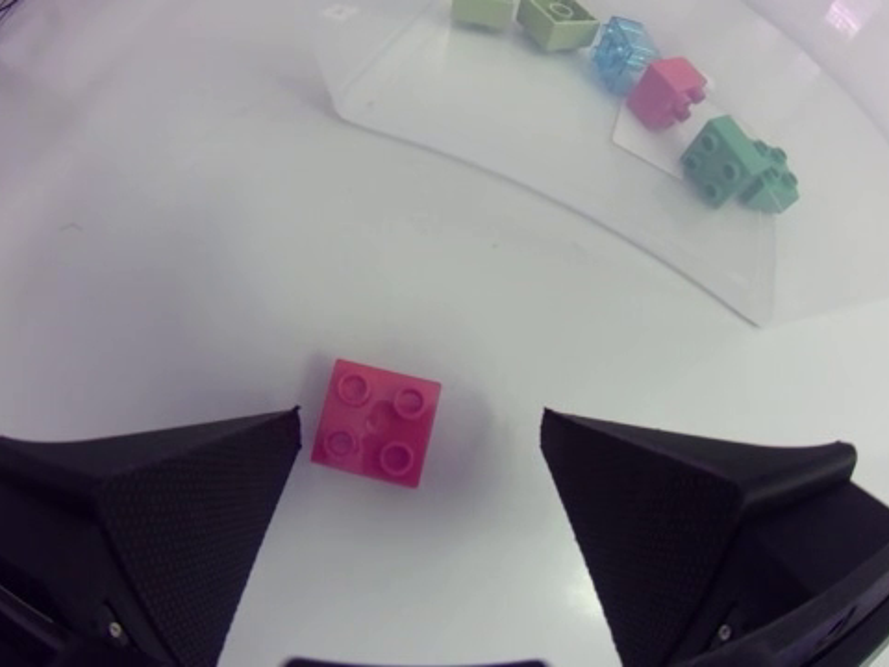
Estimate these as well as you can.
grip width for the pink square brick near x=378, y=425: 3.2 cm
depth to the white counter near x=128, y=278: 14.4 cm
